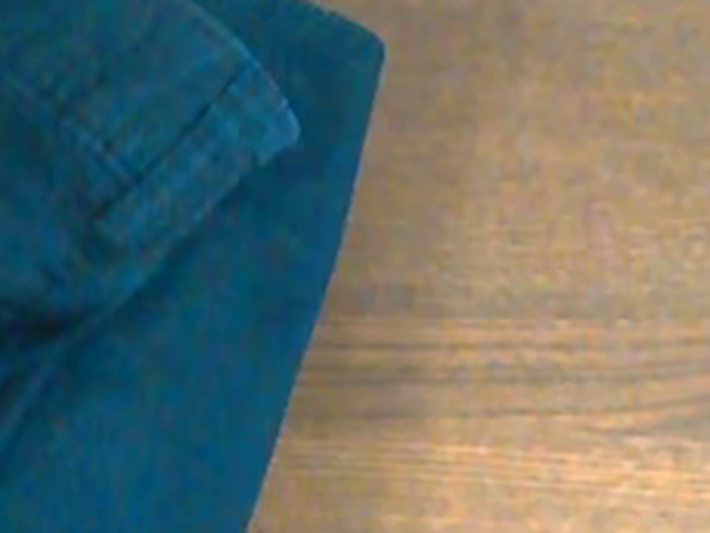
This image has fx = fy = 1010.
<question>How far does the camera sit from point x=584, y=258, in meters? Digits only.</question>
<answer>0.327</answer>
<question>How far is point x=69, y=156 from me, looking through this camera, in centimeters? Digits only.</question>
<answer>21.1</answer>
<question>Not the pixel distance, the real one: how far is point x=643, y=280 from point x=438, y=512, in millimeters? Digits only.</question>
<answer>99</answer>
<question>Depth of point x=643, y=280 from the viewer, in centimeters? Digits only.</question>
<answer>32.5</answer>
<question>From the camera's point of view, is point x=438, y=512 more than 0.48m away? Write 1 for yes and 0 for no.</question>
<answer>0</answer>
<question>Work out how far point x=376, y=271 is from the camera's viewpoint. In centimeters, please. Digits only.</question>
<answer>32.8</answer>
